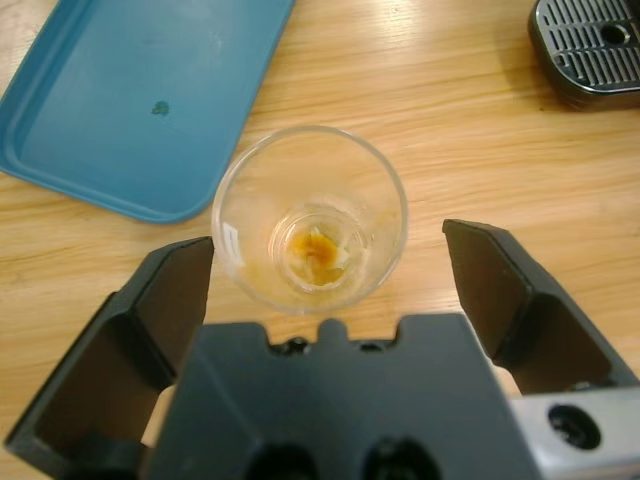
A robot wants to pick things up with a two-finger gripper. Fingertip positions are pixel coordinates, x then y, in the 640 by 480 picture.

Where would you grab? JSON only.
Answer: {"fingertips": [[361, 237], [418, 229]]}

